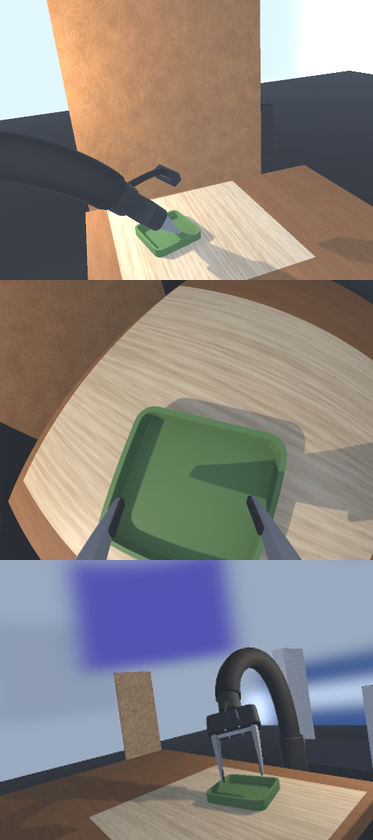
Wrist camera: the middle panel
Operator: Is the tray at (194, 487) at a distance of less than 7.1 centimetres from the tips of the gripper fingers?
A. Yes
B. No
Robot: A
